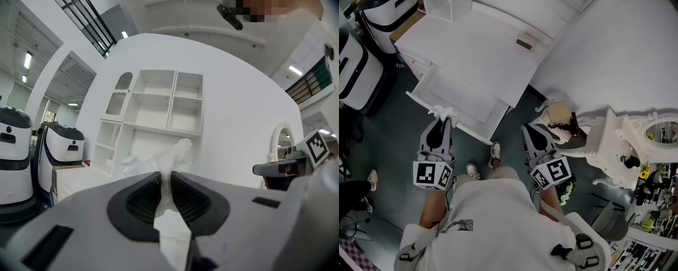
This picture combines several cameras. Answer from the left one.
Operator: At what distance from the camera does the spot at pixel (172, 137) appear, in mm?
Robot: 1015 mm.
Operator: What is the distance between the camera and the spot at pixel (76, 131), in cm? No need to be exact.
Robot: 88 cm.
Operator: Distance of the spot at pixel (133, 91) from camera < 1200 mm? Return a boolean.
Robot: True
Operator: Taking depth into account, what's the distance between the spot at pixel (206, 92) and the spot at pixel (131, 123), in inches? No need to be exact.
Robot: 37 in.
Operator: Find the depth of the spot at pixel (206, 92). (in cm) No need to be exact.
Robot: 104 cm.
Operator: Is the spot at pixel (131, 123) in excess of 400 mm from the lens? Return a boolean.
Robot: True
